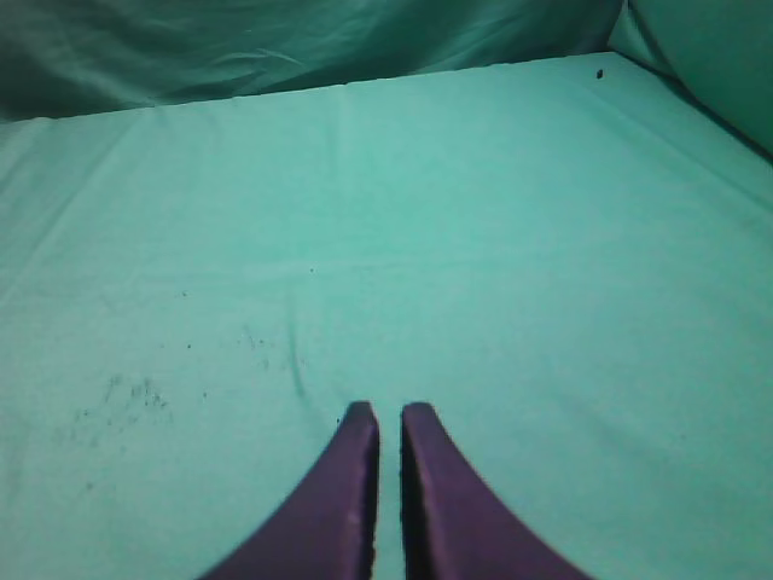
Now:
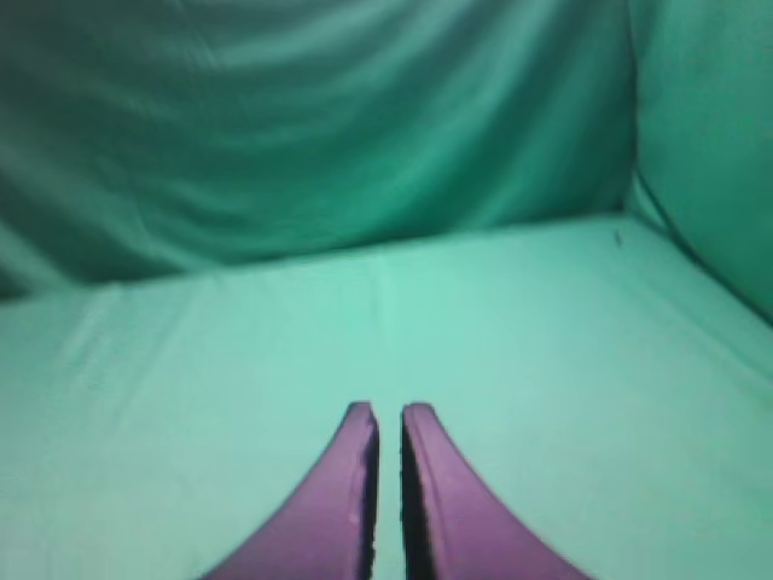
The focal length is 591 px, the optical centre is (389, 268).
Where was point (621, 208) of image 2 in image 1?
[607, 46]
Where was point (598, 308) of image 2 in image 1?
[576, 139]
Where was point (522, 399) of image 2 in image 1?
[488, 223]
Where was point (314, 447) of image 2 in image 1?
[255, 270]
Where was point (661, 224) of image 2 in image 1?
[649, 56]
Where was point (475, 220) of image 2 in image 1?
[446, 57]
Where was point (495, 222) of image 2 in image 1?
[466, 62]
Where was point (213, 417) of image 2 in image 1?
[141, 242]
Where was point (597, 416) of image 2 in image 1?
[569, 238]
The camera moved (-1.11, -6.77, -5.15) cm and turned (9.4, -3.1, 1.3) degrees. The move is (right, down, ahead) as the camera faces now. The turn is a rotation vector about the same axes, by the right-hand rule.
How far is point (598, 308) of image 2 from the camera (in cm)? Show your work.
In image 1: (576, 139)
Lens distortion: small
With the camera's turn undone = (576, 139) rotated by (-9.4, 3.1, -1.3) degrees = (605, 232)
Disparity in y = 232 − 308 = -76 px
Pixels from centre = 232 − 268 = -36 px
Depth = (focal length × move down − pixels from centre × move ahead) / disparity = (591 × (-6.77) − (-36) × (-5.15)) / (-76) = (-4001.07 − 185.4) / (-76) = -4186.47 / (-76) = 55.1 cm
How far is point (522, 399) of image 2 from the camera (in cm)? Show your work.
In image 1: (488, 223)
Lens distortion: small
With the camera's turn undone = (488, 223) rotated by (-9.4, 3.1, -1.3) degrees = (521, 318)
Disparity in y = 318 − 399 = -81 px
Pixels from centre = 318 − 268 = 50 px
Depth = (focal length × move down − pixels from centre × move ahead) / disparity = (591 × (-6.77) − 50 × (-5.15)) / (-81) = (-4001.07 − (-257.5)) / (-81) = -3743.57 / (-81) = 46.2 cm
